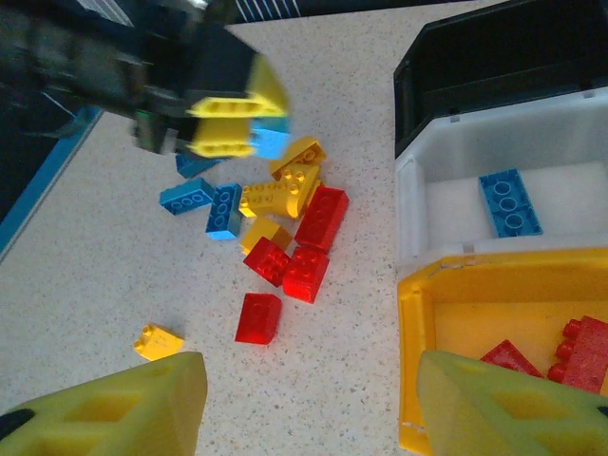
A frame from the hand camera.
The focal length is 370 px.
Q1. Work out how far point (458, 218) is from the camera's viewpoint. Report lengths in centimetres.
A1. 33.7 cm

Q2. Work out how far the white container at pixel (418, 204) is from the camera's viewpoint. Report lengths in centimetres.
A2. 31.5 cm

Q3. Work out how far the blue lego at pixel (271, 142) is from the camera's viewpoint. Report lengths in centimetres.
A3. 27.0 cm

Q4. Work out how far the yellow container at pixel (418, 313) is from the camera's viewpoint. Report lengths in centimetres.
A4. 27.4 cm

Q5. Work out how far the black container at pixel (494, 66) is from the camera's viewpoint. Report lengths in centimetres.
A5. 37.7 cm

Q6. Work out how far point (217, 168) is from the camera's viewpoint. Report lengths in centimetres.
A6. 50.0 cm

